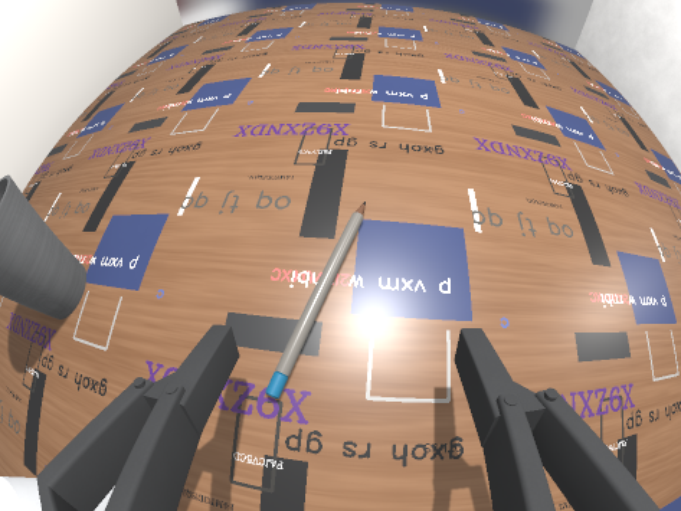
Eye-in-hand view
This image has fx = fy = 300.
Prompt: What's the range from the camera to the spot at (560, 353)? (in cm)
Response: about 14.5 cm

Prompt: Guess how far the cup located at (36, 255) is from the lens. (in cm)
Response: about 13.0 cm

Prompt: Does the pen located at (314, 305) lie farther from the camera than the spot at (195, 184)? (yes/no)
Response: no

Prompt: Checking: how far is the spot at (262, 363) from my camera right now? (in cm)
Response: about 15.4 cm

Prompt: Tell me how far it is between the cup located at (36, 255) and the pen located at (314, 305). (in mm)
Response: about 195 mm

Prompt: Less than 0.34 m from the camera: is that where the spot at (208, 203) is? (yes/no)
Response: yes

